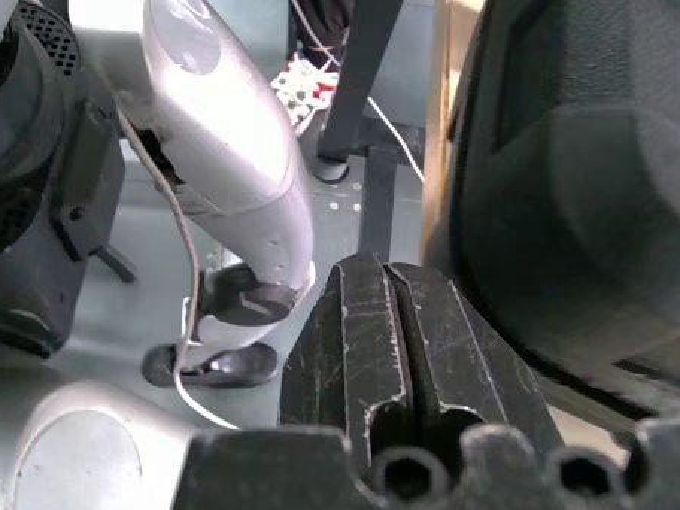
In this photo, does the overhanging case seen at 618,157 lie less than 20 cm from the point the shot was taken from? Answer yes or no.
yes
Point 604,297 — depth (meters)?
Roughly 0.096 m.
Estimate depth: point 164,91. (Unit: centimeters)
I'd say 33.4 cm.
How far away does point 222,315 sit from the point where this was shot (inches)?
That's 23.9 in.
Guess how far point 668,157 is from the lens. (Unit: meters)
Estimated at 0.091 m.
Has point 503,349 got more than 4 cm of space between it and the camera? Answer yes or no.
yes
